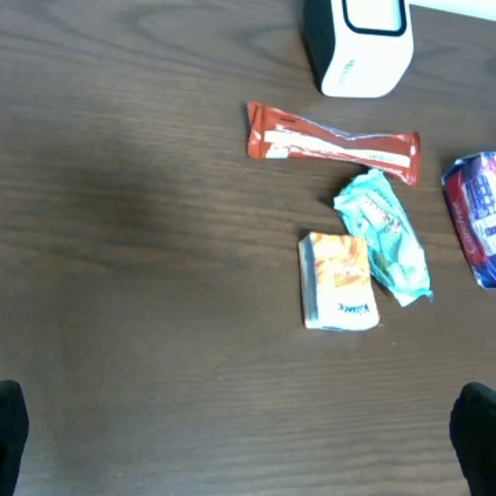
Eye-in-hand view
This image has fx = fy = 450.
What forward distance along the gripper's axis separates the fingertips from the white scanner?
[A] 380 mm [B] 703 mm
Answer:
[A] 380 mm
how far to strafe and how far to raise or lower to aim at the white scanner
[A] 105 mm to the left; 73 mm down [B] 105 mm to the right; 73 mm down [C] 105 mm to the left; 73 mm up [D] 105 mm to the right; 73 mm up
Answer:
[D] 105 mm to the right; 73 mm up
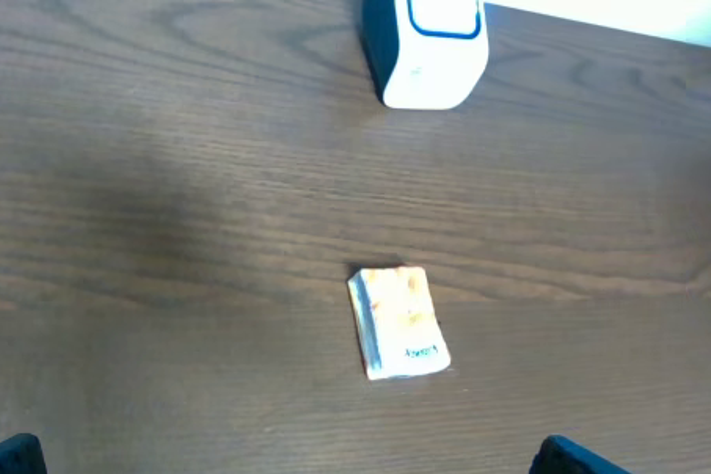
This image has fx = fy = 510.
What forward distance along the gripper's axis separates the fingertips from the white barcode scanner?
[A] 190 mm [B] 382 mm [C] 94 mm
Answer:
[B] 382 mm
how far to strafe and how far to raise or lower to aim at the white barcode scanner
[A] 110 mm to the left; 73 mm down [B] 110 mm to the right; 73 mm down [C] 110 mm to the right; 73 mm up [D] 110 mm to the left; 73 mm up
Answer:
[C] 110 mm to the right; 73 mm up
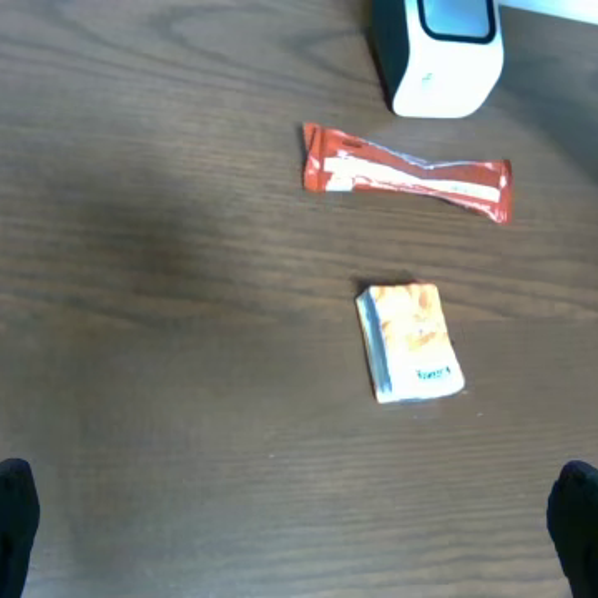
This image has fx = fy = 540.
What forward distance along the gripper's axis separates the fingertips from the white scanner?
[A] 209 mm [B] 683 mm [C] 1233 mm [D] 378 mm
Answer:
[D] 378 mm
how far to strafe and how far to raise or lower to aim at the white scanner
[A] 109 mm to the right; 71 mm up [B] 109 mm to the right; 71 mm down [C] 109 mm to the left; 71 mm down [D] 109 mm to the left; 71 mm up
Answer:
[A] 109 mm to the right; 71 mm up
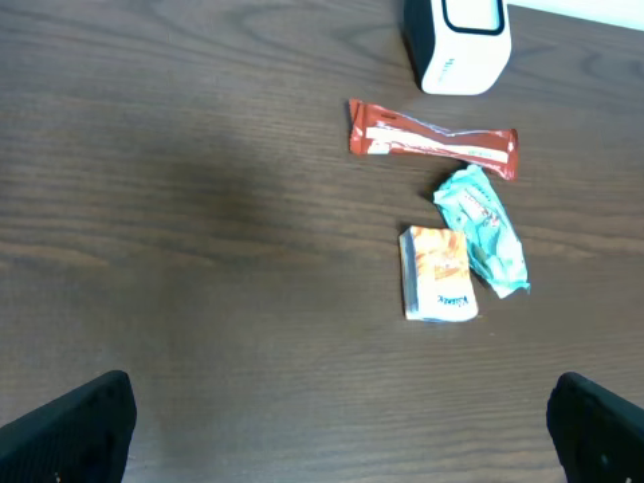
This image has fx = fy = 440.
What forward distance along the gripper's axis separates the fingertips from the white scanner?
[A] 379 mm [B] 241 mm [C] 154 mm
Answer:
[A] 379 mm
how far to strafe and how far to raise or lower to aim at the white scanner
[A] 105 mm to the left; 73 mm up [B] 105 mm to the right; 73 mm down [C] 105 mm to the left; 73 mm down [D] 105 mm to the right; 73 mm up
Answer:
[D] 105 mm to the right; 73 mm up
